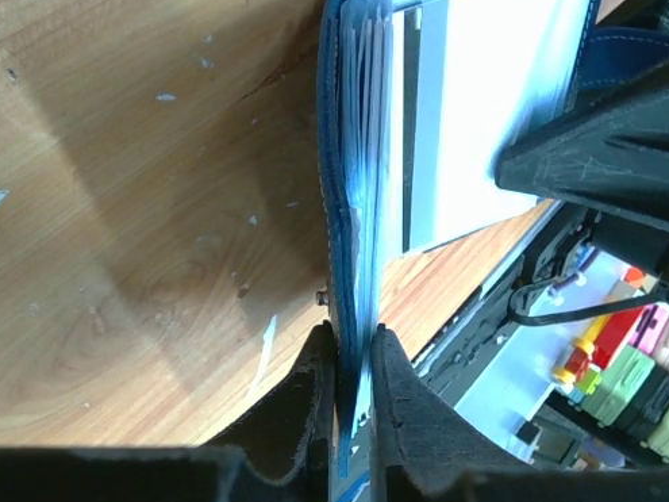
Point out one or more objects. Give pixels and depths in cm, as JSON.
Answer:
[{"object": "white credit card", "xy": [493, 87], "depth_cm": 16.6}]

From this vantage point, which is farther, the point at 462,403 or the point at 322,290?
the point at 462,403

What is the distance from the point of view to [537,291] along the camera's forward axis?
41.2 cm

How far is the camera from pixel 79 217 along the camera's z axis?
11.5 centimetres

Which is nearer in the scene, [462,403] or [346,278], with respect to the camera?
[346,278]

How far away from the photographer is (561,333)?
0.663m

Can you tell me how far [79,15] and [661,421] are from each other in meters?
4.240

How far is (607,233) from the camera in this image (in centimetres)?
41.7

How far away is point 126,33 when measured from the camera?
0.104m

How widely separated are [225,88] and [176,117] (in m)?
0.013

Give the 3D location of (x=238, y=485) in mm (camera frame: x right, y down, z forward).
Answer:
(-5, 13, 32)

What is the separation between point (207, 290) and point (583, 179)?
0.395 feet

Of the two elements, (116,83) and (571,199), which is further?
(571,199)

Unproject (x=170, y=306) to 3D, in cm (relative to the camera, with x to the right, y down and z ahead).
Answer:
(-4.0, 1.4, 14.6)

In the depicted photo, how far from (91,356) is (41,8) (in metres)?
0.075

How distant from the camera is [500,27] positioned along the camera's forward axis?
0.509 ft

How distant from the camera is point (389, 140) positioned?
154 mm

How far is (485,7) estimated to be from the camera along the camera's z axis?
0.490ft
